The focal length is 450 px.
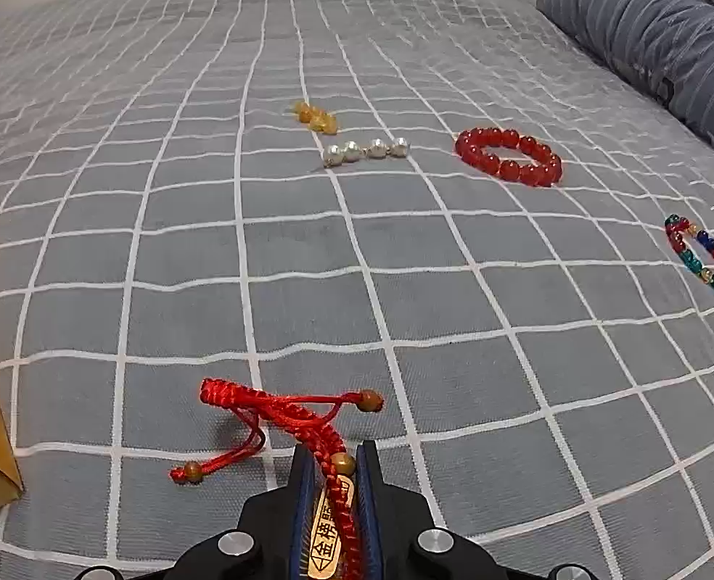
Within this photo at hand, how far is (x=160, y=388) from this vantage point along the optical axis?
138 millimetres

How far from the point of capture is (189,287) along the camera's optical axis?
0.561ft

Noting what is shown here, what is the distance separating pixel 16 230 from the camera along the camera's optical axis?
188 millimetres

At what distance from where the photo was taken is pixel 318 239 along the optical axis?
197mm

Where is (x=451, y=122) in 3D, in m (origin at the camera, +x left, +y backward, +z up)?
(-0.074, -0.326, 0.132)

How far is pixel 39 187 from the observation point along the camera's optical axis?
21.8 cm

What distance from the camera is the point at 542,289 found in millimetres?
190

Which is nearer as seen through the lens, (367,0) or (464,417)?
(464,417)

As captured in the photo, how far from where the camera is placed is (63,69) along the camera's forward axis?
0.473m

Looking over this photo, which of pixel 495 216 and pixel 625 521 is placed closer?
pixel 625 521

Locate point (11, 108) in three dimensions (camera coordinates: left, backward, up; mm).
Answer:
(391, -371, 231)

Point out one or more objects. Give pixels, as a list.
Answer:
- red braided bracelet (308, 429)

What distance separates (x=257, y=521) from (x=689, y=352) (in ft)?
0.708

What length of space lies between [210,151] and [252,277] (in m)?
0.121

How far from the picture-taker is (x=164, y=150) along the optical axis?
0.841 ft

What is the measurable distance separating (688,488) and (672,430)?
26 millimetres

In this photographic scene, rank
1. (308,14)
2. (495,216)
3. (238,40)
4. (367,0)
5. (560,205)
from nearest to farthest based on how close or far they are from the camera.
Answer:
1. (495,216)
2. (560,205)
3. (238,40)
4. (308,14)
5. (367,0)

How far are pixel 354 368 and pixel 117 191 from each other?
6.54 inches
